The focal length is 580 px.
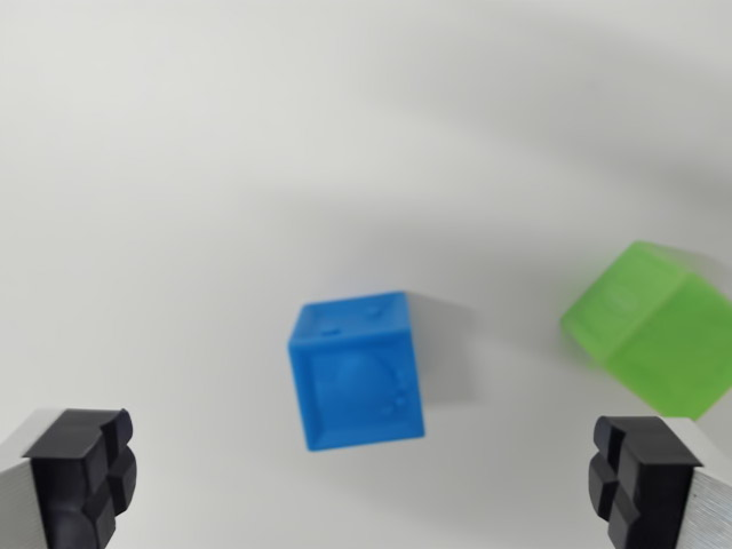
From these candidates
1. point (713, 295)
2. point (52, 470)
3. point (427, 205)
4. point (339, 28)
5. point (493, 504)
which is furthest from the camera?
point (493, 504)

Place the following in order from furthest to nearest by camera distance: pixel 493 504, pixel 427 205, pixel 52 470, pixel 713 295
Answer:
pixel 493 504, pixel 427 205, pixel 713 295, pixel 52 470

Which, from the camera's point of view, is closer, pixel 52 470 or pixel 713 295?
pixel 52 470

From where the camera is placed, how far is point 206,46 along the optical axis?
266mm

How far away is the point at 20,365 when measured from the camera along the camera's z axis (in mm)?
307

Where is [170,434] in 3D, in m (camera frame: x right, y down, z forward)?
(-0.111, 0.086, 0.318)

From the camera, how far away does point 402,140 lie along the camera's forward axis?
0.907 ft

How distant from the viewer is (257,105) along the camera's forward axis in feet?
0.894

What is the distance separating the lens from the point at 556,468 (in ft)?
1.060

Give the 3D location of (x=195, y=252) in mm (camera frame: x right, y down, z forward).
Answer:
(-90, -12, 291)

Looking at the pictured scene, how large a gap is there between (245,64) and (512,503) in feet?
0.891

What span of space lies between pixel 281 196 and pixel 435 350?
112mm

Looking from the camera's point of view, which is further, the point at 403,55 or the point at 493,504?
the point at 493,504

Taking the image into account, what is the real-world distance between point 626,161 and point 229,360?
0.223 meters

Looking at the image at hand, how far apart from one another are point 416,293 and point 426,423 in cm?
7.4

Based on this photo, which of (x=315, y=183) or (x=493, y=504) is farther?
(x=493, y=504)

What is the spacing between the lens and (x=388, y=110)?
0.895ft

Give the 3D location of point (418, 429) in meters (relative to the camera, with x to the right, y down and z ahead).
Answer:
(0.019, 0.068, 0.256)

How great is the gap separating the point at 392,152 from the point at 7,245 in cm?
19.7

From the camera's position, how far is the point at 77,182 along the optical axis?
0.282 metres

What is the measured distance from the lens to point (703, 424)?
315mm

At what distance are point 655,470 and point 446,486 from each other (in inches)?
9.91

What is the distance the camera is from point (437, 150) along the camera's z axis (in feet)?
0.911
